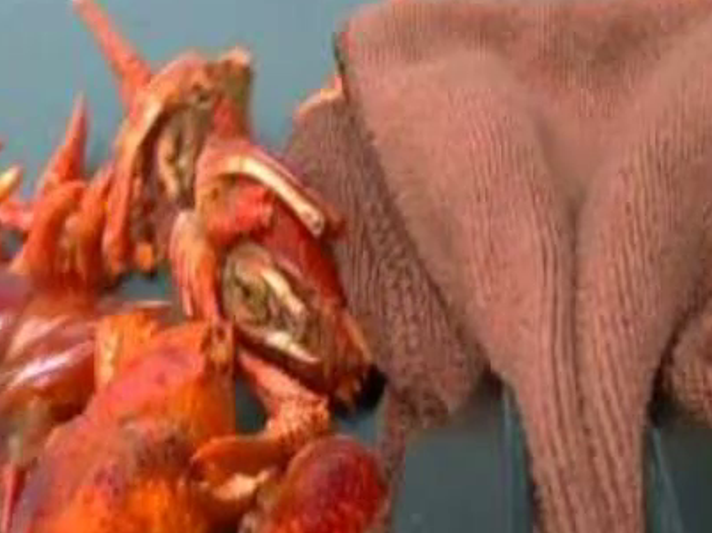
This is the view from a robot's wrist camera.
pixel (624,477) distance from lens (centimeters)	11
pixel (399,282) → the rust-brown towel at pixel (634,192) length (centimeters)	5
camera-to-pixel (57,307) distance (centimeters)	19
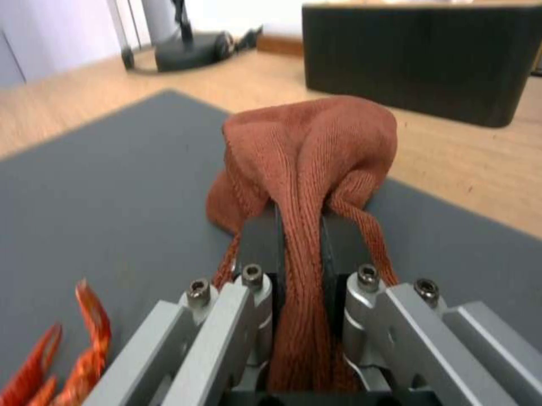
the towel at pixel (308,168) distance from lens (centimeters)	13
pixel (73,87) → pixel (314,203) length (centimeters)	60
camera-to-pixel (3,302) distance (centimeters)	19
